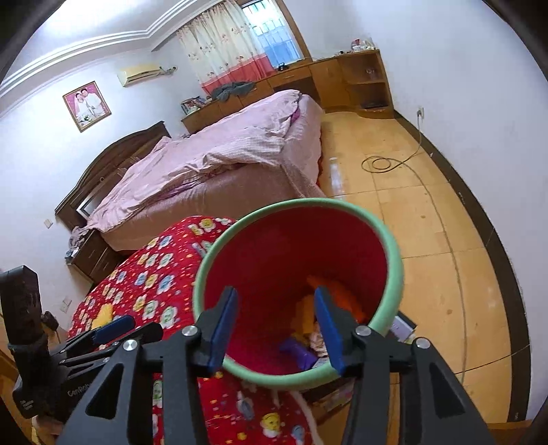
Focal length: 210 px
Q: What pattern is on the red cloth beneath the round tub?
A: A colourful floral print
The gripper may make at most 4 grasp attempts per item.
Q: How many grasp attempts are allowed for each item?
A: Up to 4 grasp attempts are allowed for each item.
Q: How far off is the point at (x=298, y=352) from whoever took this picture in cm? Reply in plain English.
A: The estimated depth of the point at (x=298, y=352) from the camera is 34.9 cm.
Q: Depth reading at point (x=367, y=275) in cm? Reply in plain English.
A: Point (x=367, y=275) appears at a camera distance of 29.5 cm.
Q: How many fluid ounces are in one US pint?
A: 16 US fluid ounces
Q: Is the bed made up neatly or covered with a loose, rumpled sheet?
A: Covered with a rumpled sheet
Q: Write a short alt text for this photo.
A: Robot gripper above a tub in a bedroom
